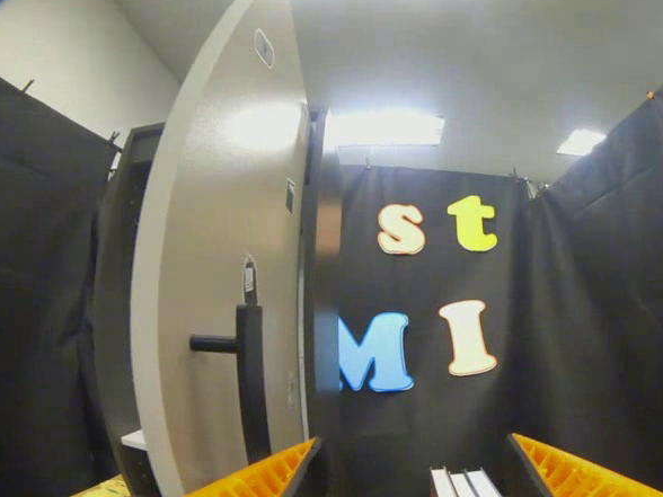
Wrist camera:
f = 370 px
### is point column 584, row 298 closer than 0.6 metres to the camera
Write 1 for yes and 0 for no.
0

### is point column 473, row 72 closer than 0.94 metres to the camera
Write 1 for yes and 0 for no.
0

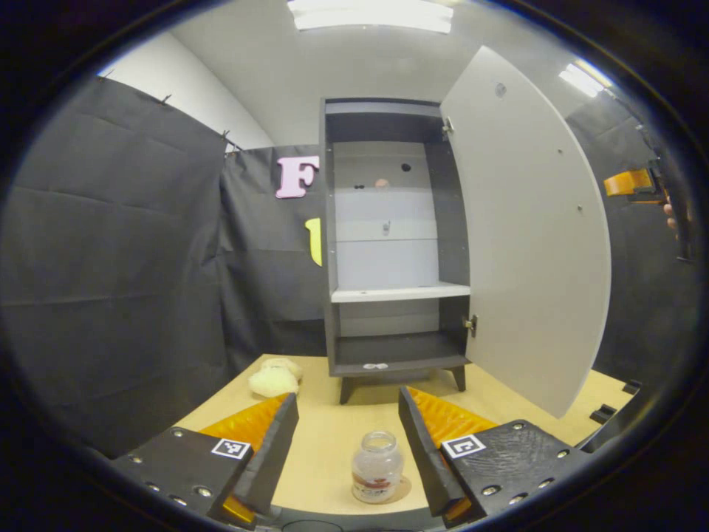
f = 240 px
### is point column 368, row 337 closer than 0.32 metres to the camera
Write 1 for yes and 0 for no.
0

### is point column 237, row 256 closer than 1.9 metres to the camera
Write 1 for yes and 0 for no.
1

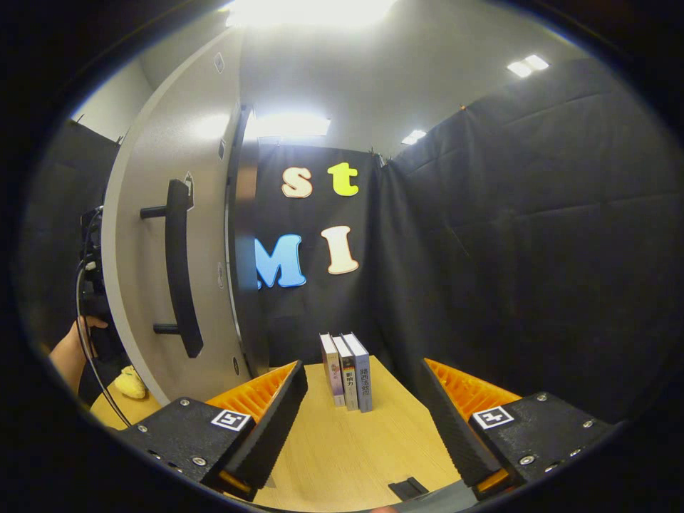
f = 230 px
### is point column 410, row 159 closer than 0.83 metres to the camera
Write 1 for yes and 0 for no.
0

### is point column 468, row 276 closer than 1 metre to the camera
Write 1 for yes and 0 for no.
1

